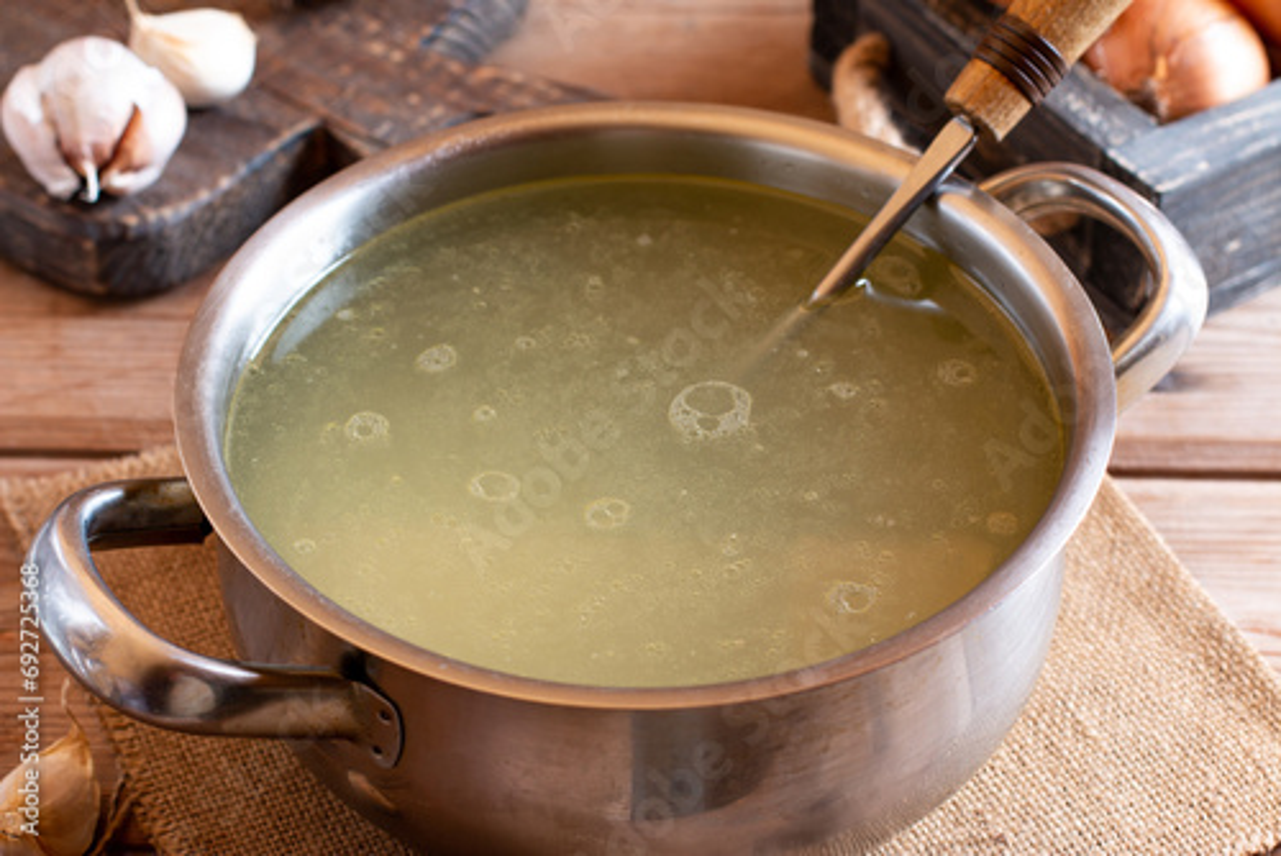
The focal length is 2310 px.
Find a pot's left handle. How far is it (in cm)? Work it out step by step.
Pixel: (170, 665)
Opposite edges: (37, 536), (390, 765)
Size in the image = √((390 - 37)² + (765 - 536)²) = 421 px
True size ≈ 9.6 cm
Depth = focal length × true size / size in the image = 2310 × 9.6 / 421 = 52.7 cm
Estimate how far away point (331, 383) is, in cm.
63.1
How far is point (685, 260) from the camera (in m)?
0.672
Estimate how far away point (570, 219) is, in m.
0.683
